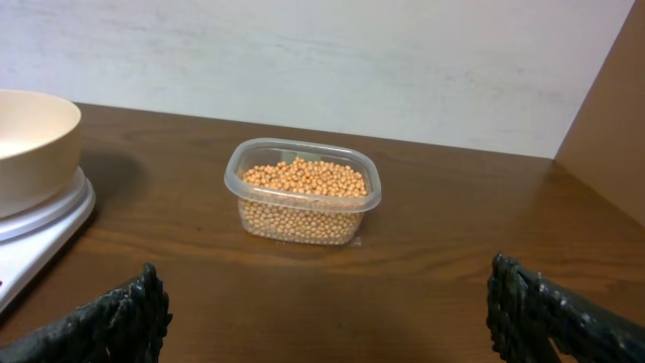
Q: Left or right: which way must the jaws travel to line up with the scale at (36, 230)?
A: left
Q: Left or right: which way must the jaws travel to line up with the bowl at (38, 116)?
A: left
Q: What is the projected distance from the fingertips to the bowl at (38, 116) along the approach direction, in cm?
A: approximately 26 cm
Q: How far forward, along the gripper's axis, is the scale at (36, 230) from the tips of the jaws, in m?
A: approximately 0.16 m
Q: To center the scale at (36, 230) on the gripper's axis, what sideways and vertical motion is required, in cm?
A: 25 cm left, 9 cm down
